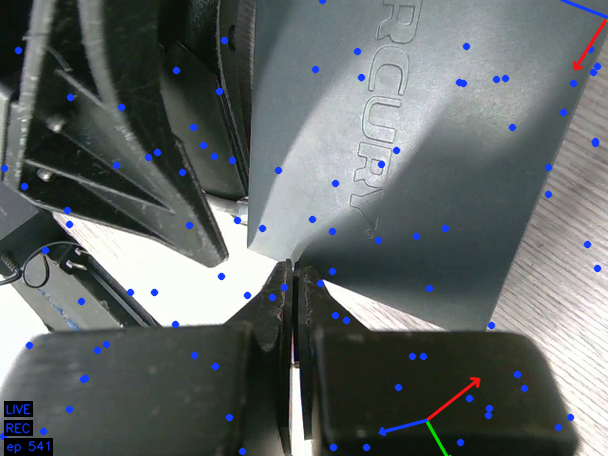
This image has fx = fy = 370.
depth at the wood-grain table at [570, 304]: 12.8 cm
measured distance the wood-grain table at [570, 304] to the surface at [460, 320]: 4.0 cm
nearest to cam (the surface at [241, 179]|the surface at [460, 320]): the surface at [460, 320]
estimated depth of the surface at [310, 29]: 11.9 cm
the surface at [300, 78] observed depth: 12.6 cm
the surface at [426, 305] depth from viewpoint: 13.1 cm
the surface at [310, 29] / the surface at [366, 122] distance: 3.5 cm
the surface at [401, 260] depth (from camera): 13.0 cm
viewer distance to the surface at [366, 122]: 12.0 cm
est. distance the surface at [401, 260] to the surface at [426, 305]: 1.8 cm
